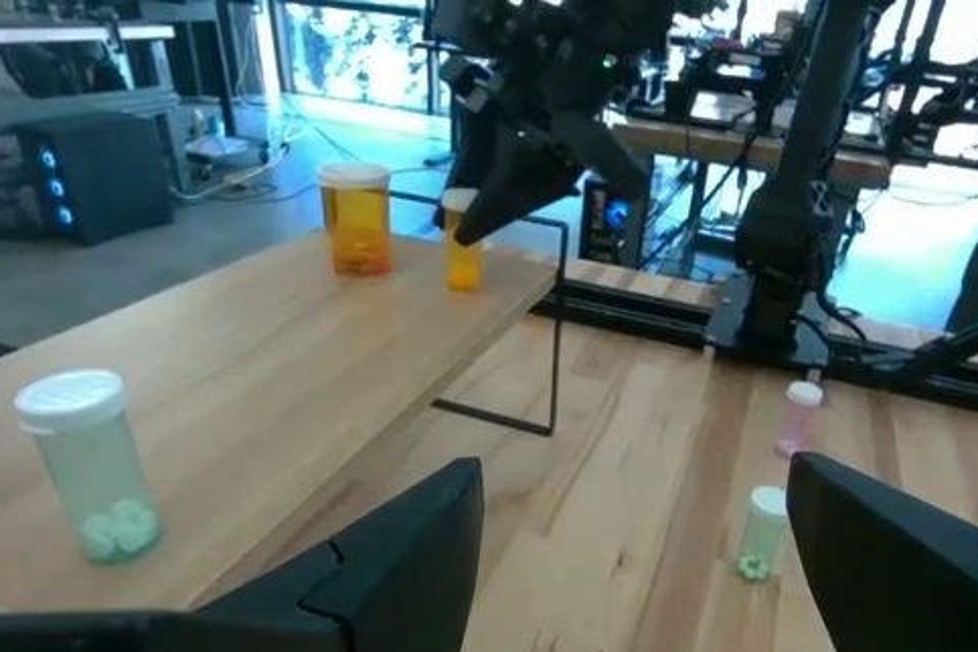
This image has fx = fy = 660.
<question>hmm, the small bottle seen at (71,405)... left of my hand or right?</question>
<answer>left</answer>
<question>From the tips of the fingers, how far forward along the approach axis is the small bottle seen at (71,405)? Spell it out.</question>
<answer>eight centimetres</answer>
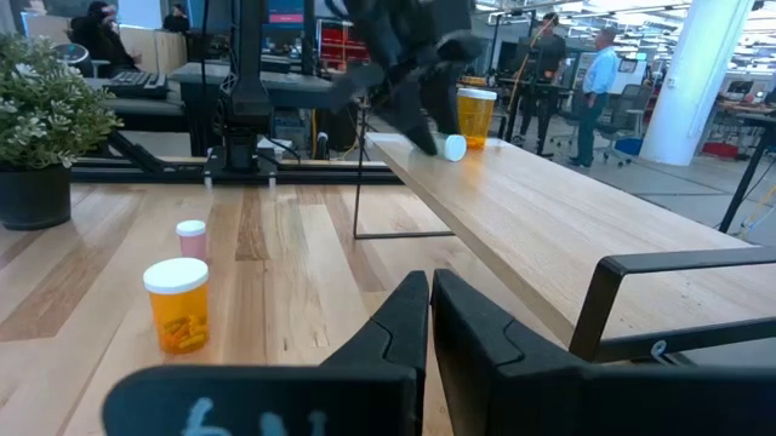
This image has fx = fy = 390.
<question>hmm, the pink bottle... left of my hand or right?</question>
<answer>left</answer>
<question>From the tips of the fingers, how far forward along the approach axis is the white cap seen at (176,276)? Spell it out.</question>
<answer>seventeen centimetres</answer>
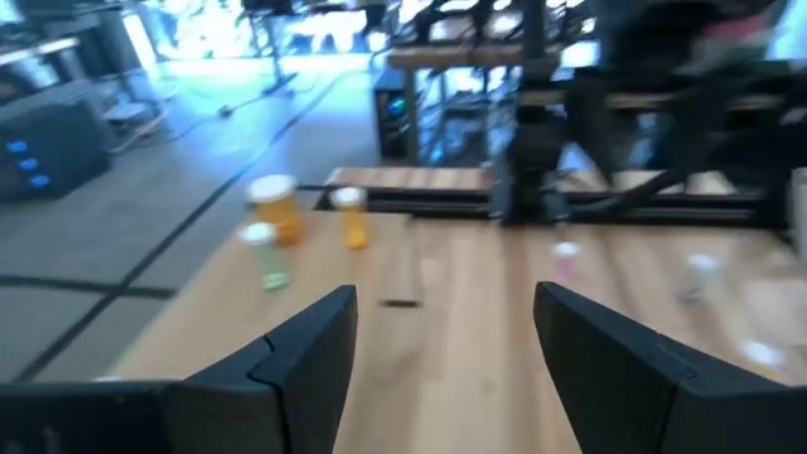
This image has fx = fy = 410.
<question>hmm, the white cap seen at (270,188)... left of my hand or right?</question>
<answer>left</answer>
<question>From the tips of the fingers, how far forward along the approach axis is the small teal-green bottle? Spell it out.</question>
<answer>twenty-four centimetres</answer>
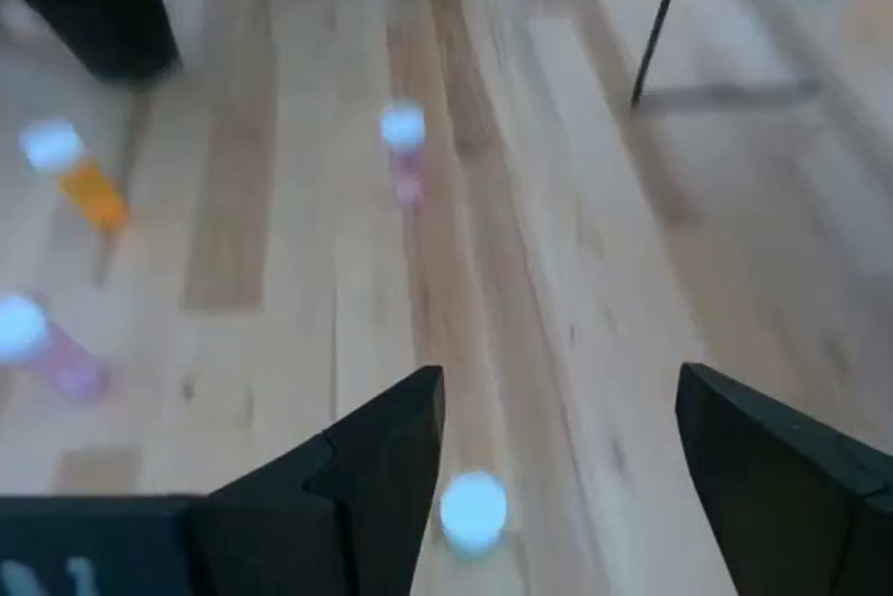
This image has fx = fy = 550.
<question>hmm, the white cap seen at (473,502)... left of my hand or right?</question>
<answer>left</answer>
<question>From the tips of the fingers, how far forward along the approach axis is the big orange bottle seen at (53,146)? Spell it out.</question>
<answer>twenty-one centimetres</answer>
